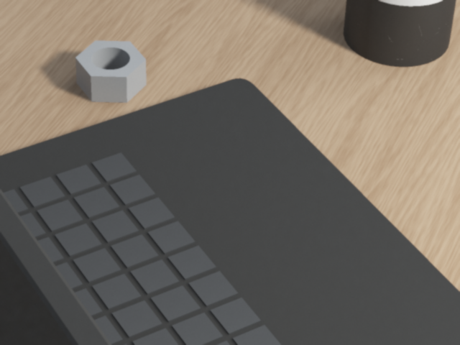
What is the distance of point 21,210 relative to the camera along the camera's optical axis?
671mm

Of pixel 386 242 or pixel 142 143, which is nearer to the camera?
pixel 386 242

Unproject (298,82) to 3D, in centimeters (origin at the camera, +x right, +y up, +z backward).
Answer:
(3.7, 4.9, -77.7)

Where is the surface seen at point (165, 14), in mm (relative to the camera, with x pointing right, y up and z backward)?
(-37, 90, -823)

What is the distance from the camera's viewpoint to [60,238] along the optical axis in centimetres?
65.7

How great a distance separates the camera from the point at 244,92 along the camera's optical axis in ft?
2.454

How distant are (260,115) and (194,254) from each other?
0.361 ft

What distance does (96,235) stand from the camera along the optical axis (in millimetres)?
661

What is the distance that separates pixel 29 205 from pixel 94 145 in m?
0.053

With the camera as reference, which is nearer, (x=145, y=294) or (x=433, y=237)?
(x=145, y=294)

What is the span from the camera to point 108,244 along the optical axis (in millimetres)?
657

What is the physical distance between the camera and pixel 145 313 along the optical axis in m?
0.623

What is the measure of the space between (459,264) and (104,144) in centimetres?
18.3

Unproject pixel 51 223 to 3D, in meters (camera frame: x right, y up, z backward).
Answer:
(-0.082, -0.023, -0.665)

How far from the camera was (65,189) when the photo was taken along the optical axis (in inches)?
26.97

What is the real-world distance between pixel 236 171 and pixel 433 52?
6.14 inches

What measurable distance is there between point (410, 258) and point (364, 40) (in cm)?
17.3

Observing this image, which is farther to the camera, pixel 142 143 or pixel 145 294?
pixel 142 143

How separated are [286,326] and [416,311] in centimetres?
5.8

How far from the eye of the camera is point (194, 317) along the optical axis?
0.622 m

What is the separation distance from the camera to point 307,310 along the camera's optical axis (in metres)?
0.628
